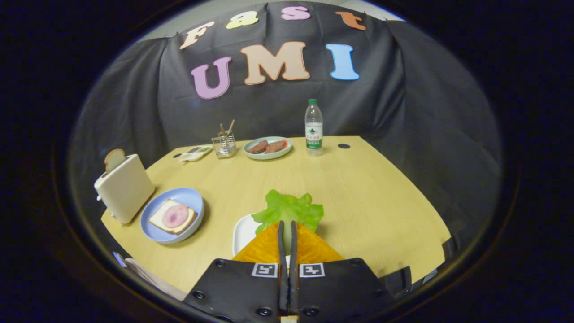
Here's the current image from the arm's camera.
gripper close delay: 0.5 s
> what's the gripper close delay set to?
The gripper close delay is 0.5 s.
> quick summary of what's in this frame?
A gripper faces a light wooden table set with food, tableware and a small appliance, in front of a dark cloth with colorful letters on it.
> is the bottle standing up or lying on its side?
standing upright
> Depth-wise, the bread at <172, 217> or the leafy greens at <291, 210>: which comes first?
leafy greens
